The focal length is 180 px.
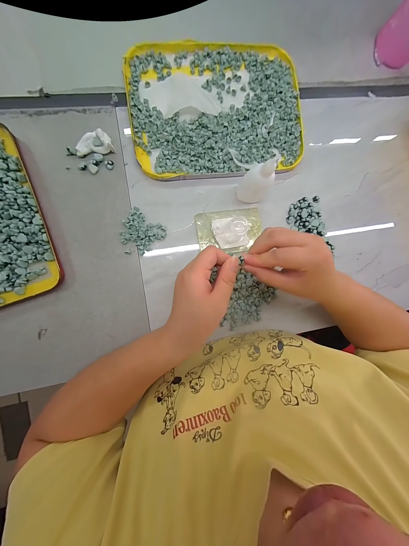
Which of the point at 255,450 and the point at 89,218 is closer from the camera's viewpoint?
the point at 255,450

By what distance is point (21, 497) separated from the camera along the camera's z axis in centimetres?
17.8

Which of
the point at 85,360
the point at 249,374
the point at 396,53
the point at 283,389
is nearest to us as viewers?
the point at 283,389

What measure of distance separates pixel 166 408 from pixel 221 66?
50.2 centimetres

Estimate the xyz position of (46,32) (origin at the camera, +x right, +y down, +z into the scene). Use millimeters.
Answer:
(-259, -394, 299)

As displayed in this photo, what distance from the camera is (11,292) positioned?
25.1cm

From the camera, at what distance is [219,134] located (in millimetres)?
284

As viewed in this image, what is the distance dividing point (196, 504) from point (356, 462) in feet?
0.433

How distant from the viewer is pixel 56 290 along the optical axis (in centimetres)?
26.5

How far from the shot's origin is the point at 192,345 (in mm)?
186

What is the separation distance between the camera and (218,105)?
11.32 inches

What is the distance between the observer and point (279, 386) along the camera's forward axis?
0.683 feet

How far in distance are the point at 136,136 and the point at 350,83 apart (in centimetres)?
40.2

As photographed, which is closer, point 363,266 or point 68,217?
point 68,217

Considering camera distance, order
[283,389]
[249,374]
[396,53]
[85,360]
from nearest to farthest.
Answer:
[283,389]
[249,374]
[85,360]
[396,53]

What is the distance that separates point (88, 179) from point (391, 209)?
0.525 m

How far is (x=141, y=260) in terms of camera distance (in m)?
0.280

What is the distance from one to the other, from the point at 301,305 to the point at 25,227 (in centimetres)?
43.3

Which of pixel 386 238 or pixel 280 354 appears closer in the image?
pixel 280 354

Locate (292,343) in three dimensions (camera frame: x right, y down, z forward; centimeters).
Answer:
(11.5, 9.2, 23.9)

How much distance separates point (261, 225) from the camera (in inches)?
11.89

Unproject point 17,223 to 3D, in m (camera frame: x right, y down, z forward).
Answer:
(-0.250, -0.067, 0.244)

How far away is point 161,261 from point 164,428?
0.206 meters
